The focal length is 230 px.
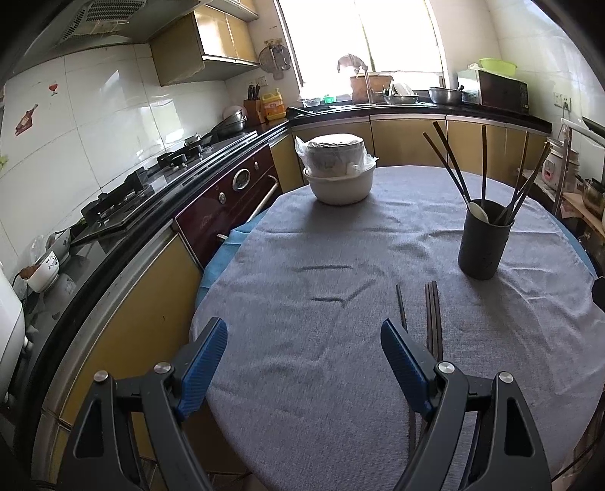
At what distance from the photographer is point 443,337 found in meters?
0.239

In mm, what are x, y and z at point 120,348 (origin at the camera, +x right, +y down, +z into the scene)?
(-286, 140, 260)

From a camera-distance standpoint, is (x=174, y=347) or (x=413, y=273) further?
(x=174, y=347)

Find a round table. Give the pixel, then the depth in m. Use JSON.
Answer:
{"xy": [302, 377], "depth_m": 0.249}

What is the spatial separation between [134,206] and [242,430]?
0.463m

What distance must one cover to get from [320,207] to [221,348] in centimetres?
49.4

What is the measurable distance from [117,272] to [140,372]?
171mm

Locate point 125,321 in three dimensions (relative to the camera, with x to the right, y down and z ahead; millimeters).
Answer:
(-282, 99, 280)

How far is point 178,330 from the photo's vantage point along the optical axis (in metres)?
0.391

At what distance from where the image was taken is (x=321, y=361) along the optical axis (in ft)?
0.858

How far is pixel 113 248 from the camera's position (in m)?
0.276

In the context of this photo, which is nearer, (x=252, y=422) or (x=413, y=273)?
(x=252, y=422)

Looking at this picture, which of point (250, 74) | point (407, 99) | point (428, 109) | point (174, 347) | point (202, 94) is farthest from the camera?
point (250, 74)

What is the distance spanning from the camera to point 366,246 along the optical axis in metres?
0.407

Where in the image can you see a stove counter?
(151, 181)

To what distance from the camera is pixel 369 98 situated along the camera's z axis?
3.999ft

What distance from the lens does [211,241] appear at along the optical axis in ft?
1.682

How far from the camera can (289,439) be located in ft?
0.630

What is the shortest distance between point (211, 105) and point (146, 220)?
55.42 inches

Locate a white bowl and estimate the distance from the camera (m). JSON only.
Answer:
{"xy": [340, 185], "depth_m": 0.492}
